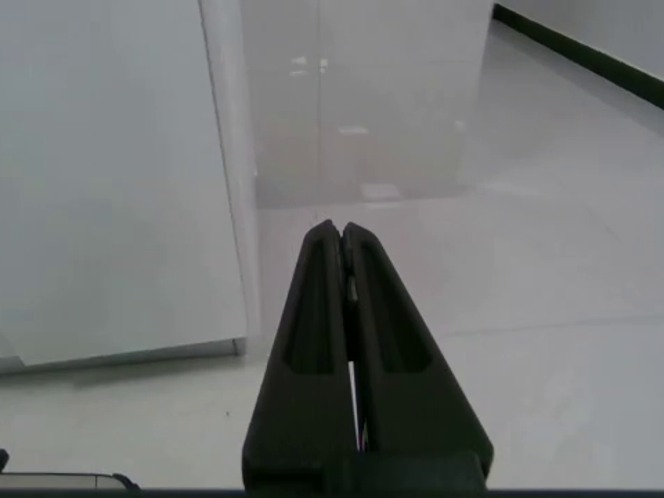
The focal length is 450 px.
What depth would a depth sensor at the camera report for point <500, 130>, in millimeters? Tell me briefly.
Approximately 1496 mm.
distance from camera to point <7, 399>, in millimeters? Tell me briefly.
795 mm from the camera.
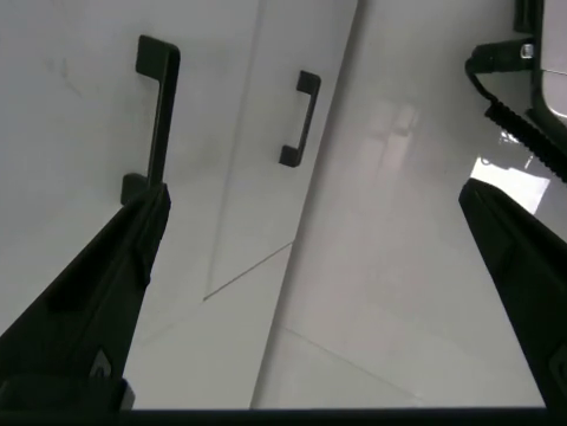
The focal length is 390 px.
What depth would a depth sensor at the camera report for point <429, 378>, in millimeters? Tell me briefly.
Approximately 611 mm.
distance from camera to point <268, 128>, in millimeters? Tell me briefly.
346 mm from the camera.
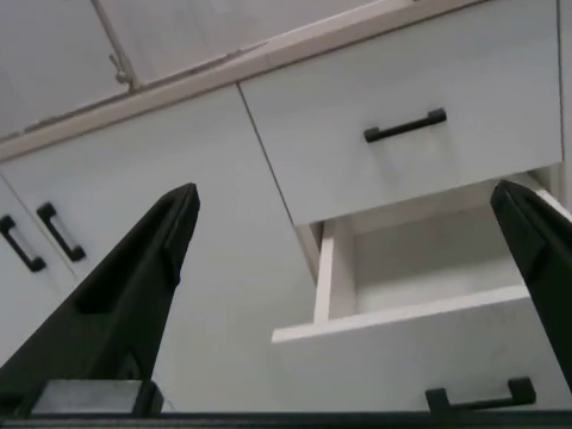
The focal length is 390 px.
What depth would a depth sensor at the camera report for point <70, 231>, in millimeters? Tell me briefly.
Approximately 655 mm.
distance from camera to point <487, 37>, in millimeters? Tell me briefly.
431 mm from the camera.
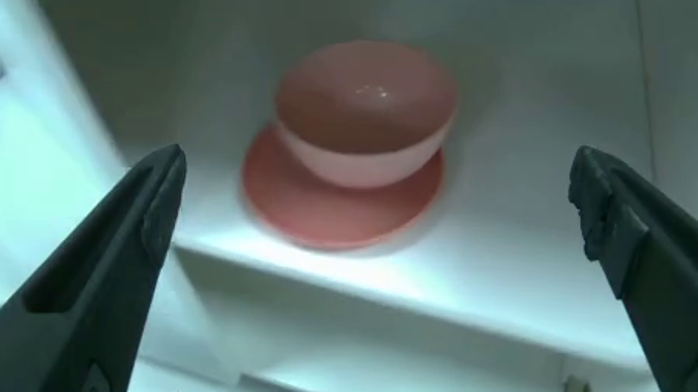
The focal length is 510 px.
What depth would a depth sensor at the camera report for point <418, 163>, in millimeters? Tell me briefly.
Approximately 340 mm.
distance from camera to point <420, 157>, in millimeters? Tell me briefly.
333 mm from the camera.
